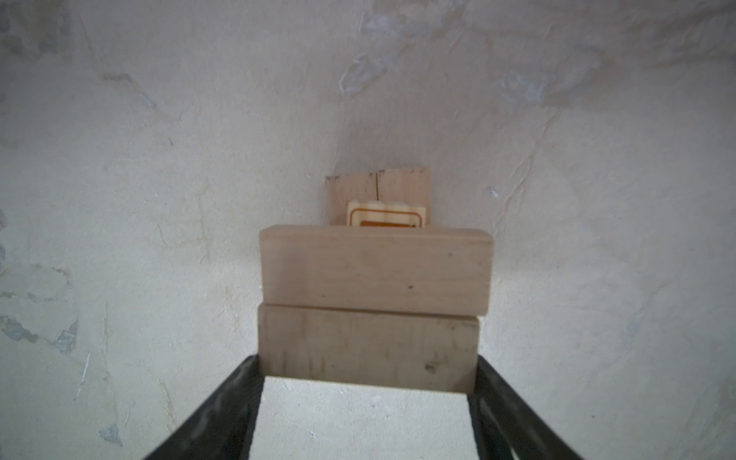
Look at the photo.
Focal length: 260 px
How far into the scene is the pale bar @ 368,346, counting from the camera? Reply in plain English. -> 8.7cm or so.
Is the distance from the camera to the printed block @ 385,215 greater than the distance to the base planks @ 383,185? -> No
how far away is the spot at pixel 602,239 from the camera in this shot
Reply in plain English. -> 13.2cm, roughly.
If you stretched a string from the pale bar @ 368,346 straight to the printed block @ 385,215, how long would it be? Reply in plain English. -> Straight line: 4.3cm.
the spot at pixel 139,186 further than 20cm from cam -> No
please estimate depth for the spot at pixel 195,68
Reply in plain English. -> I'd estimate 13.4cm.
Is it more than 11cm from the camera to the spot at pixel 645,440? -> Yes
Relative to the camera, is the spot at pixel 366,210 nearer than the spot at pixel 670,159? -> Yes
